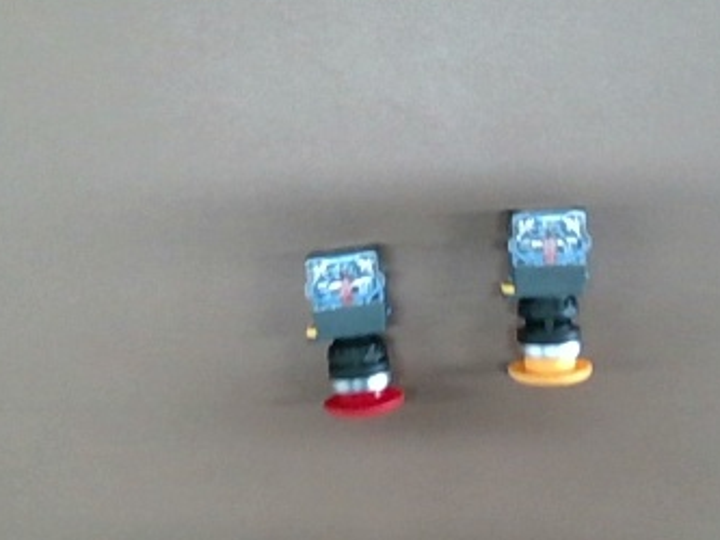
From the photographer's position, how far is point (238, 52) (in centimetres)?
39.4

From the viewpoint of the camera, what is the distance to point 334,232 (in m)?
0.405

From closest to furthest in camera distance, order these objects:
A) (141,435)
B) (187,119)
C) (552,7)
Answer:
(552,7)
(187,119)
(141,435)

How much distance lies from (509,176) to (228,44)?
0.143 m

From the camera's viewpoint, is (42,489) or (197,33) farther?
(42,489)

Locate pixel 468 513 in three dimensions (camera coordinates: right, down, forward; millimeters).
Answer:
(56, 126, 424)

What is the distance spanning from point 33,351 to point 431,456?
0.208m

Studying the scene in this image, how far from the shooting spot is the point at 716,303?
392mm

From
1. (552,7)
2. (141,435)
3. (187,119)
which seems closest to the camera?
(552,7)

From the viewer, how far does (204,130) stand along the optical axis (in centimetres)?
40.2

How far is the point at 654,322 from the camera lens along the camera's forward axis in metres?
0.397

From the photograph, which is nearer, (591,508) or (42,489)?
(591,508)

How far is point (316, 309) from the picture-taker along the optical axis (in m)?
0.380

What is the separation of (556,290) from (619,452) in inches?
4.00

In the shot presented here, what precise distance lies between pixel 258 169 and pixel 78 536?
0.722 feet

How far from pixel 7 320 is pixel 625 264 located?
0.307m

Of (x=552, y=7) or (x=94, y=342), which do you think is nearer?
(x=552, y=7)

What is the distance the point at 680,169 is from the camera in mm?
383

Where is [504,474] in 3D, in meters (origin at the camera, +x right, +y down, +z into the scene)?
(0.074, 0.104, 0.418)

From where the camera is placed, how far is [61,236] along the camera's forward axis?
0.418 m

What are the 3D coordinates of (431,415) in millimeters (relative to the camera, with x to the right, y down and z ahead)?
(36, 74, 416)

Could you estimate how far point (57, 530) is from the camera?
0.447 metres
